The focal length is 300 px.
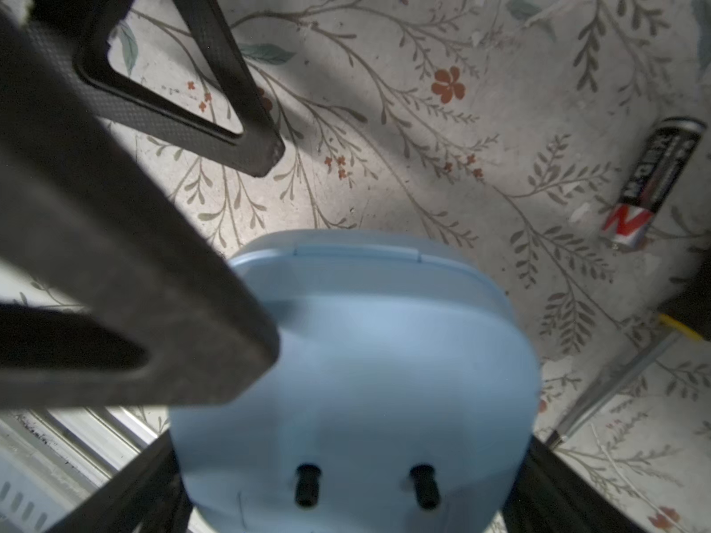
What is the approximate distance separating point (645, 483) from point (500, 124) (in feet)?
0.57

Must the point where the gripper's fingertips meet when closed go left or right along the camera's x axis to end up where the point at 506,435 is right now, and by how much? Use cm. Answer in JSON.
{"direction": "right", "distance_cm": 3.7}

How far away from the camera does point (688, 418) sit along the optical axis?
141mm

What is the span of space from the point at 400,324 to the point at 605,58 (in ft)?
0.46

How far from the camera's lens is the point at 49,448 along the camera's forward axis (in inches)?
7.50

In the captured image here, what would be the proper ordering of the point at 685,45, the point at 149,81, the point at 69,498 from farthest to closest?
the point at 69,498 → the point at 149,81 → the point at 685,45

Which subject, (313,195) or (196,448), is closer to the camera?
(196,448)

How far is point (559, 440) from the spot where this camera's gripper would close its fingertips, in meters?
0.12

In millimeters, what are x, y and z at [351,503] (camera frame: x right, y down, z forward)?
(-1, 59, 81)

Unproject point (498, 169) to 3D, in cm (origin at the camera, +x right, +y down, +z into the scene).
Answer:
(6.3, -4.0, 13.2)

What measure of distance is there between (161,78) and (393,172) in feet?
0.40

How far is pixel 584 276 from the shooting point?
13.5 cm

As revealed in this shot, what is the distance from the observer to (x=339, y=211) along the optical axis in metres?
0.14

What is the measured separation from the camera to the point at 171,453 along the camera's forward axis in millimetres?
77

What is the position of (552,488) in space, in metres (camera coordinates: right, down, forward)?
(0.044, 0.046, 0.069)

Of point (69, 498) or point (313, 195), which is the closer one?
point (313, 195)

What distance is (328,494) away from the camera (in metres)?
0.08

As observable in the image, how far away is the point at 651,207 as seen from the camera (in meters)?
0.12

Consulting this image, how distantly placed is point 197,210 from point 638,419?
9.21 inches

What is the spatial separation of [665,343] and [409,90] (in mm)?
155

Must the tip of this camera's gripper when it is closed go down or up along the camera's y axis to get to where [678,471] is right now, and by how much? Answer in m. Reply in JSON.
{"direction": "down", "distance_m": 0.041}

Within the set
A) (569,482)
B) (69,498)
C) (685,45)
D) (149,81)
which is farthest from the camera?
(69,498)

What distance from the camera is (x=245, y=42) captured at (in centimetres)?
13.5

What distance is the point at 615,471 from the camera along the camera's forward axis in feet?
0.49

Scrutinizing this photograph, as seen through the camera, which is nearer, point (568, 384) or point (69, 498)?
point (568, 384)

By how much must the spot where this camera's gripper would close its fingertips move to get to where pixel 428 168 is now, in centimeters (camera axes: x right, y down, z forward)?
(3.4, -9.0, 3.9)

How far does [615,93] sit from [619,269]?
0.226ft
